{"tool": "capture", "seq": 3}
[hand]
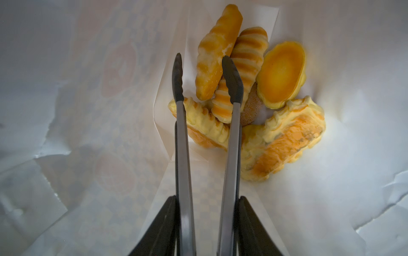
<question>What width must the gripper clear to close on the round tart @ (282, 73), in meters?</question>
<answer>0.056 m.</answer>
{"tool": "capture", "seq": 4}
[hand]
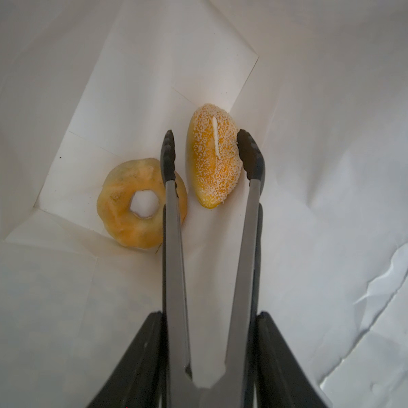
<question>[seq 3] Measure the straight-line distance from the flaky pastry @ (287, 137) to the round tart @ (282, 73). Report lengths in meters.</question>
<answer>0.079 m.</answer>
